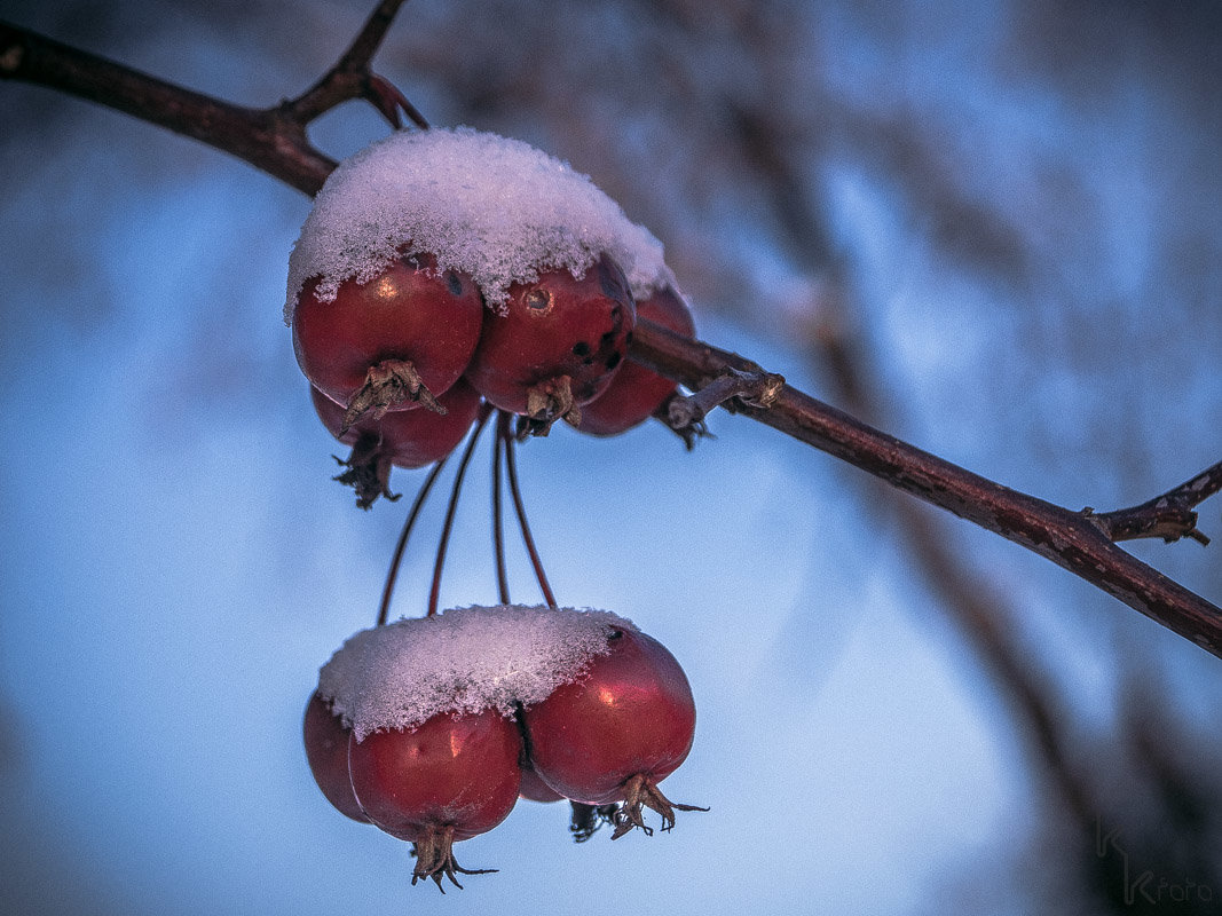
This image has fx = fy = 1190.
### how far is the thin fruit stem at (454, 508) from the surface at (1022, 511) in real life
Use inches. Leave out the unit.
2.2

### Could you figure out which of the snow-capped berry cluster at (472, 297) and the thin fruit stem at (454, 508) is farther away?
thin fruit stem

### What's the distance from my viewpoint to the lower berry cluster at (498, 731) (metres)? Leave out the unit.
0.100

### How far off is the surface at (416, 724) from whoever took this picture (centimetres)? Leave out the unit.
9.8

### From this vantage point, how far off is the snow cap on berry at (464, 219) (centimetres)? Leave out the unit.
9.6

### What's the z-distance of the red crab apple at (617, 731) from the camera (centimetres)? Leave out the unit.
9.8

